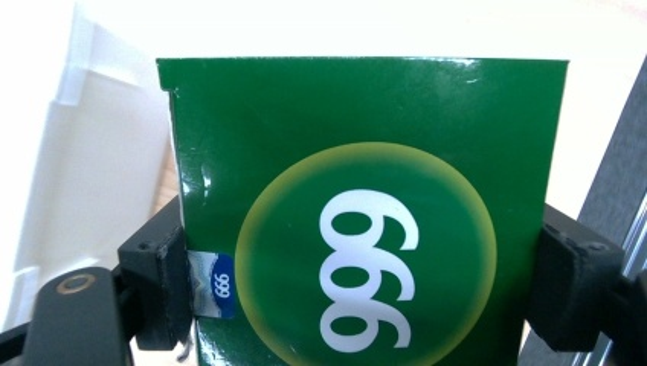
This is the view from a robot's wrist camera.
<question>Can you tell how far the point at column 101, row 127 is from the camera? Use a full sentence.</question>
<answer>Seen from the camera, the point at column 101, row 127 lies at a depth of 10.0 inches.</answer>
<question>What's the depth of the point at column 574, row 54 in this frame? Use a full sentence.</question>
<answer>The camera is separated from the point at column 574, row 54 by 9.4 inches.</answer>
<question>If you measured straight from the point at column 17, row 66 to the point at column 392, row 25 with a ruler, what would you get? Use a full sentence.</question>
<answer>The vector from the point at column 17, row 66 to the point at column 392, row 25 has a length of 11.1 inches.</answer>
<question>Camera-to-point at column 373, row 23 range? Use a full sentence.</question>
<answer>The distance between the camera and the point at column 373, row 23 comes out to 9.5 inches.</answer>
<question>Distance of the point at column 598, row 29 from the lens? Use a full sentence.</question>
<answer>The point at column 598, row 29 is at a depth of 9.3 inches.</answer>
